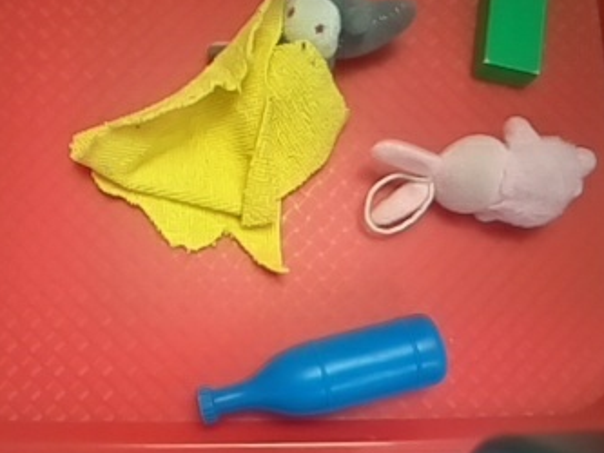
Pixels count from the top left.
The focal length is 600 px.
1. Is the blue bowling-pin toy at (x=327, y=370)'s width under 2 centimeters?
Nope.
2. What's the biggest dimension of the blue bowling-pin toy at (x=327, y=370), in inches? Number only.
4.3
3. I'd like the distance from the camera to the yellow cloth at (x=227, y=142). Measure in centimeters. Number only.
27.2
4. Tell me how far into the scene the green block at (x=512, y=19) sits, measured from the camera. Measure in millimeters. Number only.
278
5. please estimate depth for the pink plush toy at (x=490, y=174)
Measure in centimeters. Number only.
25.5
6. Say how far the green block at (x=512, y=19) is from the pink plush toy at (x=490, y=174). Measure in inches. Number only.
3.5
